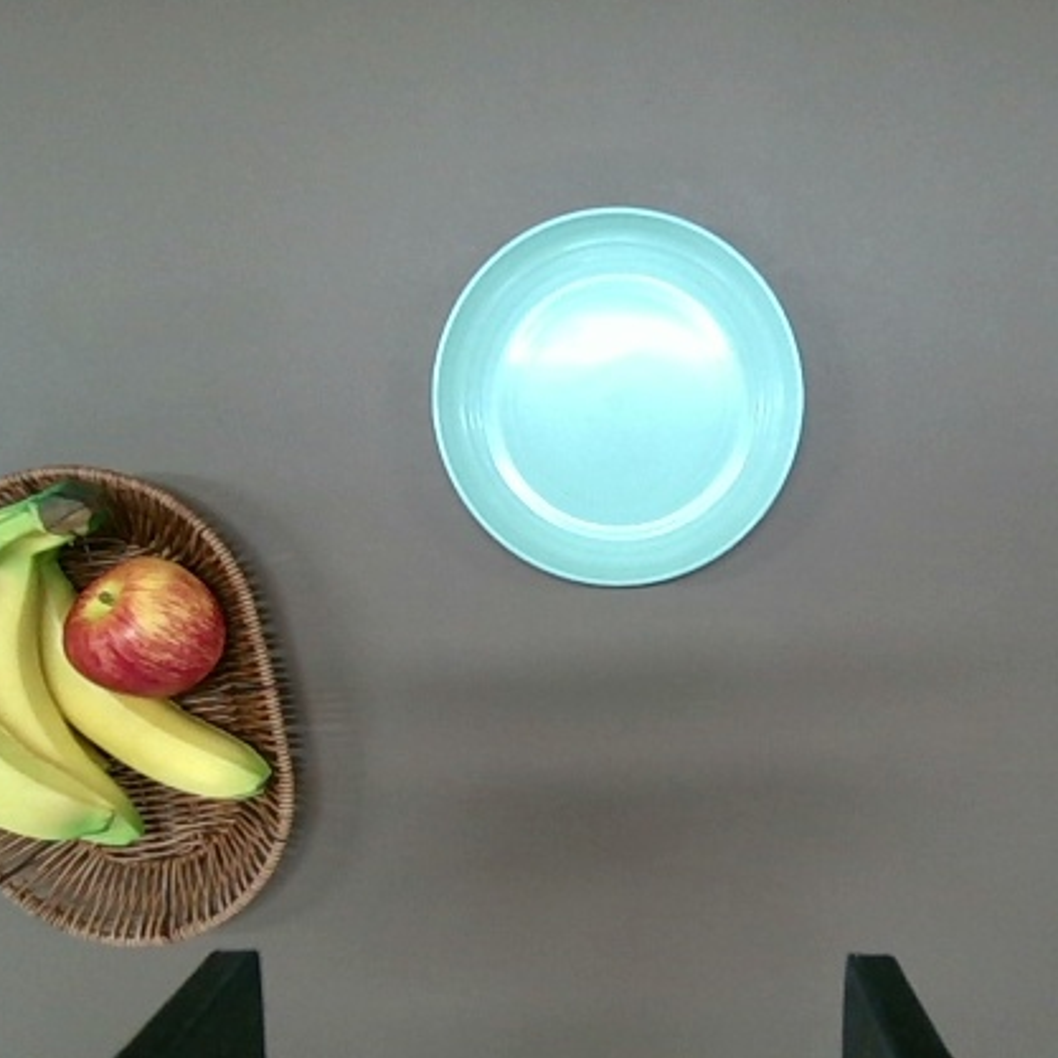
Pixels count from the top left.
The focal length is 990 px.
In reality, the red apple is 72 millimetres wide.
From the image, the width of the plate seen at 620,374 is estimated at 198 millimetres.
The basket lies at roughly 579 millimetres from the camera.
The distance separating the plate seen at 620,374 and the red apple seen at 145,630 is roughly 282 millimetres.
